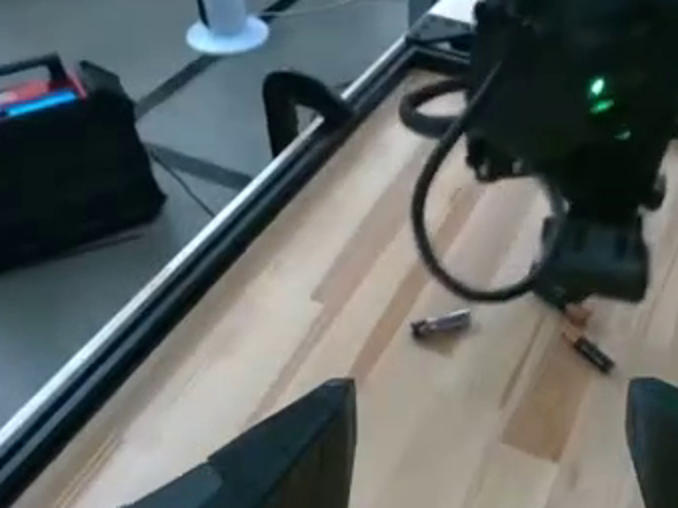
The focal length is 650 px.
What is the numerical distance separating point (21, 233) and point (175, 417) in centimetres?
154.3

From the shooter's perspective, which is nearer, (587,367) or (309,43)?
(587,367)

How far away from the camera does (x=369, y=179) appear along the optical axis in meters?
0.582

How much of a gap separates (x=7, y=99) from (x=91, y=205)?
1.004ft

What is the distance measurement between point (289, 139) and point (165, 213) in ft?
4.562

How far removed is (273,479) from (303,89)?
570 millimetres

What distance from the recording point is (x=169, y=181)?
2.101 meters

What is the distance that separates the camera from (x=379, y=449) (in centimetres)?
39.7

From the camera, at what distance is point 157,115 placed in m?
2.375

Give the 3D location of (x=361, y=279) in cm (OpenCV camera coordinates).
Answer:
(1.8, 1.9, 49.9)

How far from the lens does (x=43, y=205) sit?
177.3 centimetres

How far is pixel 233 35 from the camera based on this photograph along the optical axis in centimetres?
269.3

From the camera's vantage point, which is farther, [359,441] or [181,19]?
[181,19]

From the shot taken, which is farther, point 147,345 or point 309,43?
point 309,43

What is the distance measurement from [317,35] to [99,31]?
2.883 ft

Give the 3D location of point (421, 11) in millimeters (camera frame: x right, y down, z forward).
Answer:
(234, -674, 1830)

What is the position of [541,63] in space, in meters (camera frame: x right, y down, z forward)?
(0.081, -0.077, 0.256)

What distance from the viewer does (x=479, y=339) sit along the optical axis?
0.448 meters

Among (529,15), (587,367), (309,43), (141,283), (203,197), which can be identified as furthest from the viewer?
(309,43)

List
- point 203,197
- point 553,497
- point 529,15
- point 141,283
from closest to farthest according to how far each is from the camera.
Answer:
1. point 529,15
2. point 553,497
3. point 141,283
4. point 203,197

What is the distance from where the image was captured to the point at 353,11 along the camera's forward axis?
111.13 inches

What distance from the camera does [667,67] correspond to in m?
0.272

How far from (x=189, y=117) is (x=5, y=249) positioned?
2.574ft
